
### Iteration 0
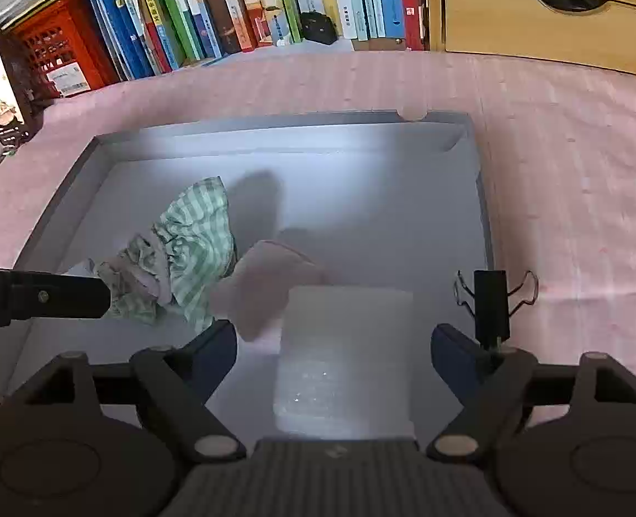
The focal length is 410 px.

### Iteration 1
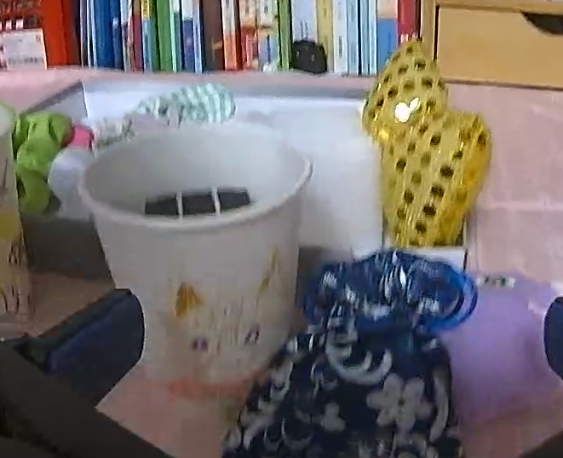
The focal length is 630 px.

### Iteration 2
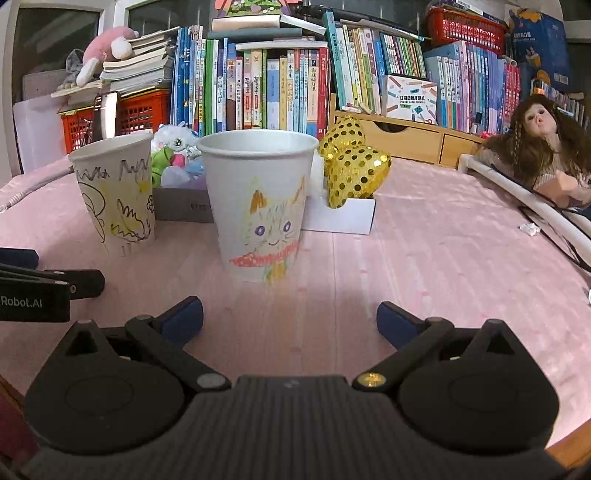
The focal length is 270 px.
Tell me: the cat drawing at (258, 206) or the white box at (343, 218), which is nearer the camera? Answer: the cat drawing
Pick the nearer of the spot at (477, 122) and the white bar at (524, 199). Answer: the white bar at (524, 199)
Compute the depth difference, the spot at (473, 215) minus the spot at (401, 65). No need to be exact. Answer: approximately -21 cm
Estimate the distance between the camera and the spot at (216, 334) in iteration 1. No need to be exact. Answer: approximately 19 cm
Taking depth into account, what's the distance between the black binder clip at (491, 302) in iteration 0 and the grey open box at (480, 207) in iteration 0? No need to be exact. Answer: approximately 6 cm
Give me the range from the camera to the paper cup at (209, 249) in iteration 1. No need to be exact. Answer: approximately 18 cm
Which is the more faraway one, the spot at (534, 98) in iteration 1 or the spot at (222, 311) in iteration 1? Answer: the spot at (534, 98) in iteration 1
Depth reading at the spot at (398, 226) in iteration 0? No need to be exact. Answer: approximately 23 cm
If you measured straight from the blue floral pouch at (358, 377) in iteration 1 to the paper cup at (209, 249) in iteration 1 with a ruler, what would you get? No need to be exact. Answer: approximately 6 cm
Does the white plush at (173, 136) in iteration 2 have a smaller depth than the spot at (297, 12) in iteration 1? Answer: yes
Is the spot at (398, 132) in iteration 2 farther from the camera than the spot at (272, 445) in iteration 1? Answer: yes
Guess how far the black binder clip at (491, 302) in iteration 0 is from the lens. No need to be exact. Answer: approximately 17 cm
